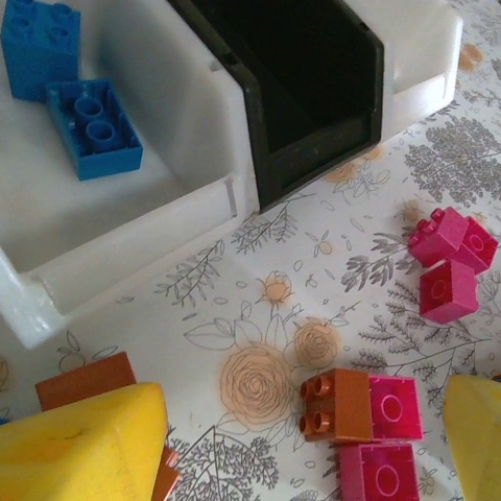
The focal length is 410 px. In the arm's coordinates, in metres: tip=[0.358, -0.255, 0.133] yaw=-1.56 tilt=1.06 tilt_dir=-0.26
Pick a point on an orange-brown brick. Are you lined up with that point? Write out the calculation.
Orange-brown brick: at (337, 402)
Going straight down, the gripper lands at: (197, 447)
Offset right in the picture ≈ 0.055 m
Offset up in the picture ≈ 0.017 m
Picture right, in the arm's axes = (cos(yaw), sin(yaw)) = (cos(-1.56), sin(-1.56)) = (0.011, -1.000)
Picture up, in the arm's axes = (-sin(yaw), cos(yaw)) = (1.000, 0.011)
Move = offset right * picture right + offset up * picture up = 0.055 * (0.011, -1.000) + 0.017 * (1.000, 0.011) = (0.018, -0.055) m
Goal = tip + move = (0.358, -0.255) + (0.018, -0.055) = (0.376, -0.310) m
Length of the move = sqrt(0.018^2 + (-0.055)^2) = 0.058 m
Lined up (within 0.02 m)? 0.058 >= 0.02, so no
